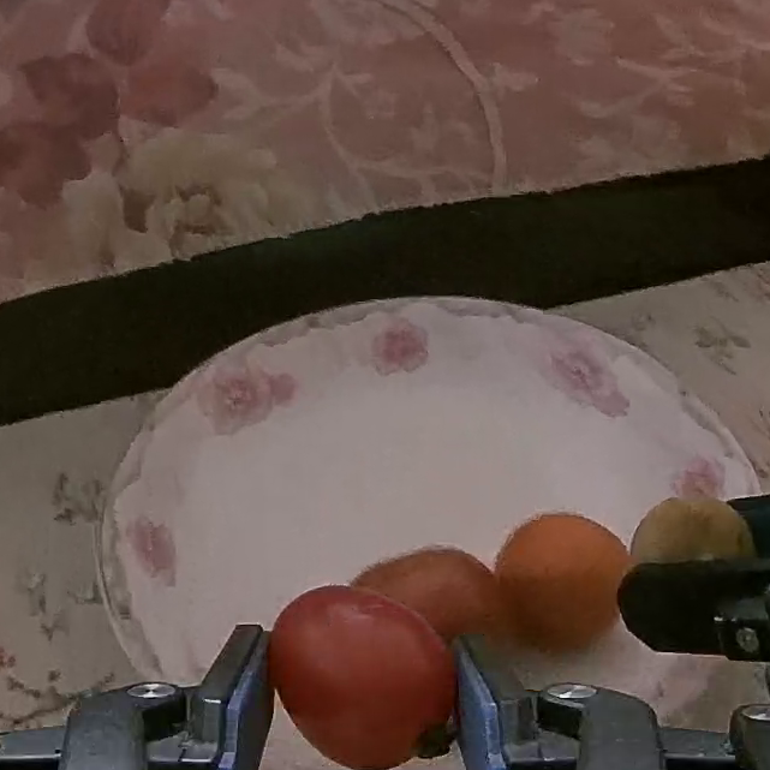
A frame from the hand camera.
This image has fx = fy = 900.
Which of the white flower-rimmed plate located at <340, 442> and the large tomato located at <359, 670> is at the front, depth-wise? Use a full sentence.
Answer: The nearer to the camera, of the white flower-rimmed plate located at <340, 442> and the large tomato located at <359, 670>, is the large tomato.
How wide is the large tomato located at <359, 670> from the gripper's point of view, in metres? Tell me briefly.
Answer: The large tomato located at <359, 670> is roughly 0.027 m across.
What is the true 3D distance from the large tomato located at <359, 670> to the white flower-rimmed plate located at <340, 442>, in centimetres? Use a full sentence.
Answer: Between the large tomato located at <359, 670> and the white flower-rimmed plate located at <340, 442>, the distance is 15.5 cm.
